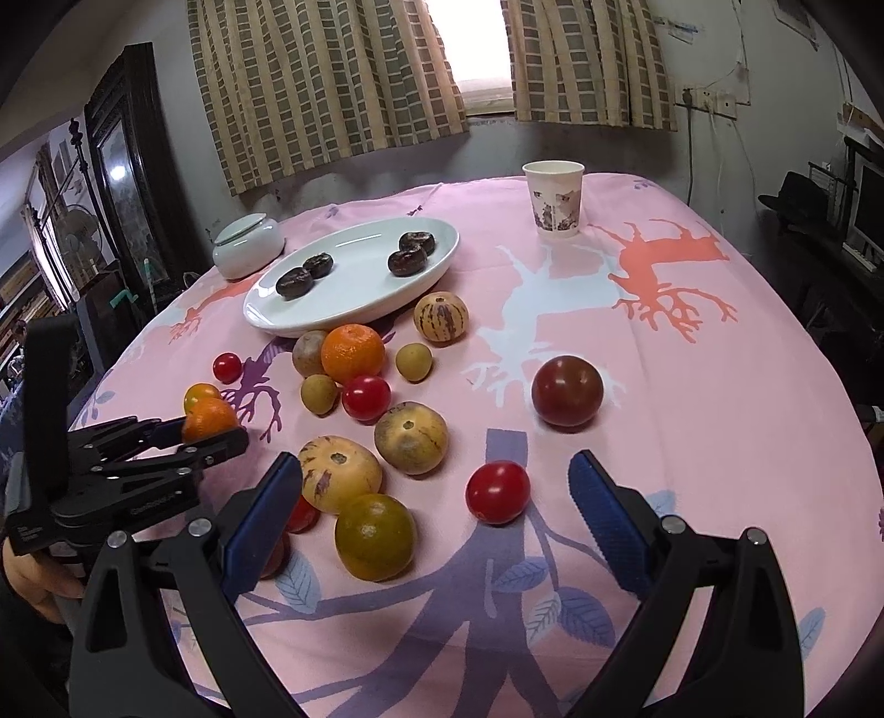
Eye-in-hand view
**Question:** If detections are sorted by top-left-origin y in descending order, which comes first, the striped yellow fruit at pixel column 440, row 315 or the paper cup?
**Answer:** the striped yellow fruit

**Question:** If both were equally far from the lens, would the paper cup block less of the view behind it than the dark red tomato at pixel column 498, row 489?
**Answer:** no

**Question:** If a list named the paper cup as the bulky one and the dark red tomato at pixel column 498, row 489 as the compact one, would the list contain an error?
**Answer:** no

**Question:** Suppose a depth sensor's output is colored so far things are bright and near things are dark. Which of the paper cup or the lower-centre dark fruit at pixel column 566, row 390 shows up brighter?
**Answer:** the paper cup

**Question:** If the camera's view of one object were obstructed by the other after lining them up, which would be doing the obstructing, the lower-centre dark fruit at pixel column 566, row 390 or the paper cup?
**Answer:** the lower-centre dark fruit

